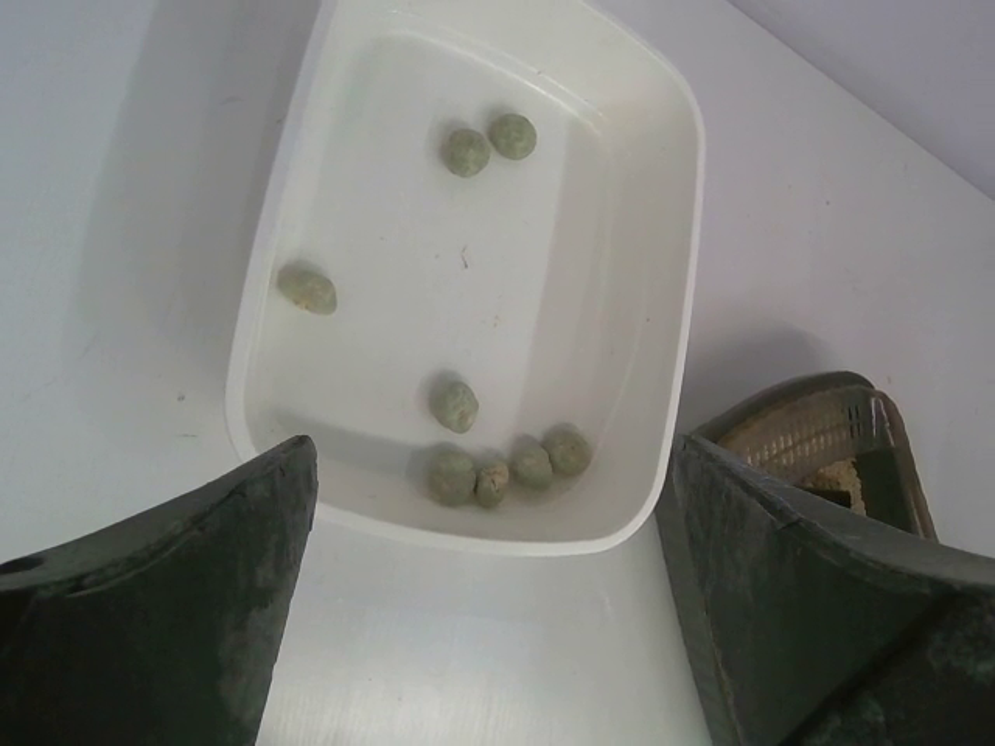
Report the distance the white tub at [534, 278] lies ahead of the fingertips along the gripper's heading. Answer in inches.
~10.4 inches
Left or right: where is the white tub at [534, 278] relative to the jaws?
Right
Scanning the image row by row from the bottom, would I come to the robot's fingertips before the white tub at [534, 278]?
Yes
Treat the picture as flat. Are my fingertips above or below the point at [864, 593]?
Above
